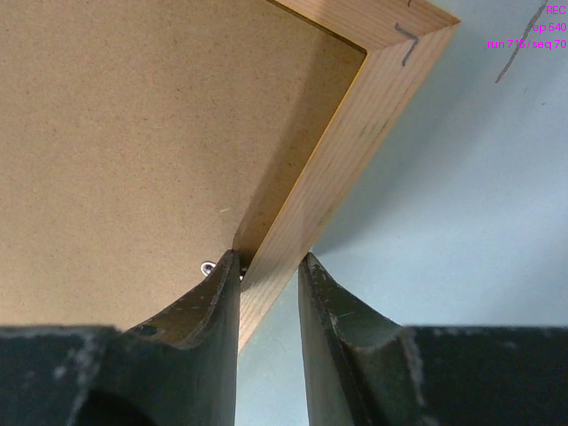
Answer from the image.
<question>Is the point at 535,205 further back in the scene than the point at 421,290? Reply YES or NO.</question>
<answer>NO</answer>
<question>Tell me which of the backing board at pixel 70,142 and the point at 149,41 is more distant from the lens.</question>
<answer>Looks like the backing board at pixel 70,142.</answer>
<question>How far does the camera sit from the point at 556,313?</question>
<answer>I'd estimate 143 millimetres.</answer>
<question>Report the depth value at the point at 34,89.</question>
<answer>Somewhere near 139 millimetres.</answer>
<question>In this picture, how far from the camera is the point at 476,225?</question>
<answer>Roughly 133 millimetres.</answer>
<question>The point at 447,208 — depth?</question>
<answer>Depth: 133 millimetres.</answer>
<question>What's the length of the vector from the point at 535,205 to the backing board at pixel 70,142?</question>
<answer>Close to 169 millimetres.</answer>
